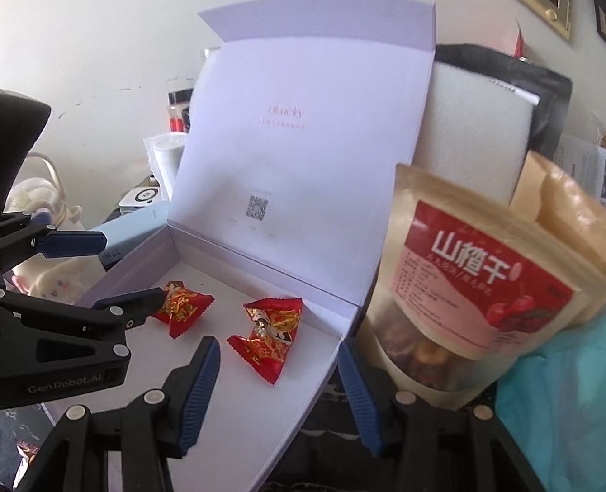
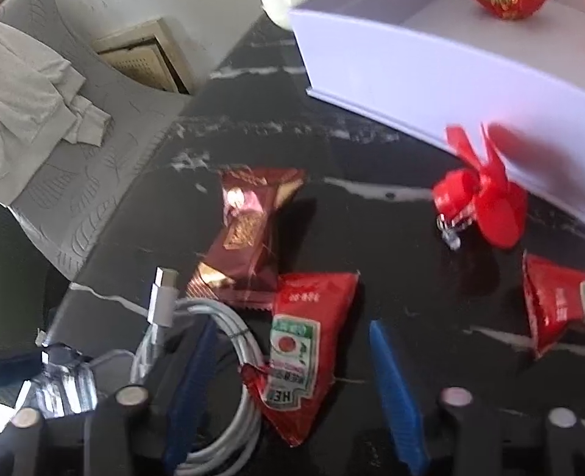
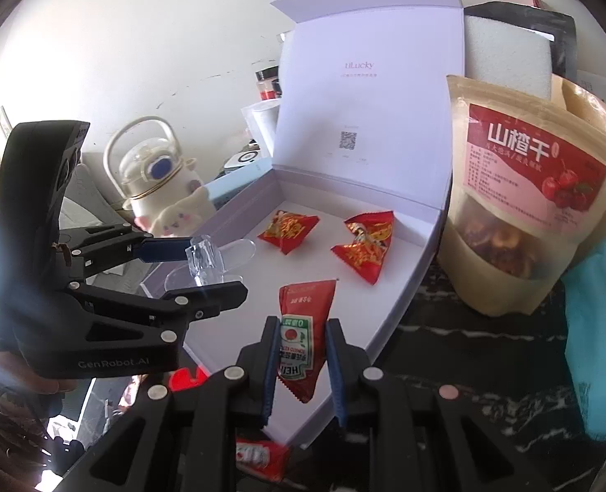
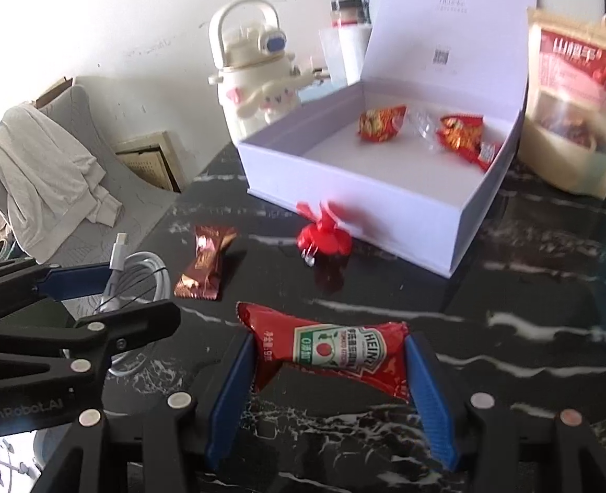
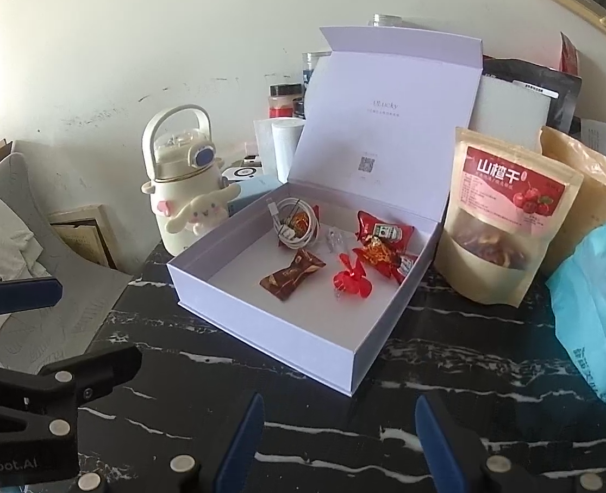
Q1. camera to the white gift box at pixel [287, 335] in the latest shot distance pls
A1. 26 centimetres.

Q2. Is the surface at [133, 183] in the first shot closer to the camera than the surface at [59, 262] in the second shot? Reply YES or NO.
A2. YES.

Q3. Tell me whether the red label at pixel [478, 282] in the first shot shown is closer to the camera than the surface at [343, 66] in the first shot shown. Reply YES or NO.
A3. YES.

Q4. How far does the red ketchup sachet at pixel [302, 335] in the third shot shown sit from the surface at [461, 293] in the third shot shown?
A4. 16 centimetres.

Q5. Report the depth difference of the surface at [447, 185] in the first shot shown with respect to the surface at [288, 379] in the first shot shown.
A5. -9 centimetres.

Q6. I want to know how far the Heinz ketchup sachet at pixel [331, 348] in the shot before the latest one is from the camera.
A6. 11 centimetres.

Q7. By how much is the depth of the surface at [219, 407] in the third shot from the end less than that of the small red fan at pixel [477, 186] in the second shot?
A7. 7 centimetres.

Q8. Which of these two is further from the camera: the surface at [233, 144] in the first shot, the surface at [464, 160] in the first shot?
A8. The surface at [233, 144] in the first shot.

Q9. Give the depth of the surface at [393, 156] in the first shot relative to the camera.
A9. 19 centimetres.

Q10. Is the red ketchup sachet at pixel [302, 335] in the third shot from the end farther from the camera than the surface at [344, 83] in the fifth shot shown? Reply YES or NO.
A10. NO.

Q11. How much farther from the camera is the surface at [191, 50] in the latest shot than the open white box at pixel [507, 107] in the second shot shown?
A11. 47 centimetres.

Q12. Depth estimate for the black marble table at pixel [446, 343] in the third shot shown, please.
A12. 17 centimetres.

